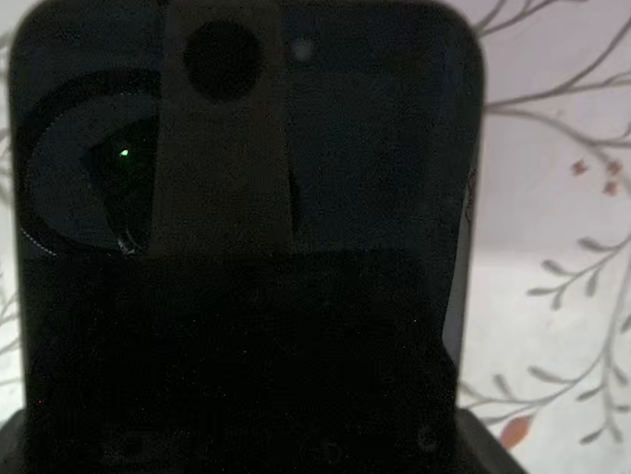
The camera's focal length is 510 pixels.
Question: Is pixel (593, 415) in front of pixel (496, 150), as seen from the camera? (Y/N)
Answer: N

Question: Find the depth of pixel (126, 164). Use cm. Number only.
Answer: 6.8

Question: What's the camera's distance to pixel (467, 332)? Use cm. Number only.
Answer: 15.8

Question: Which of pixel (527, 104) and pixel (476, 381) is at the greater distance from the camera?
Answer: pixel (476, 381)

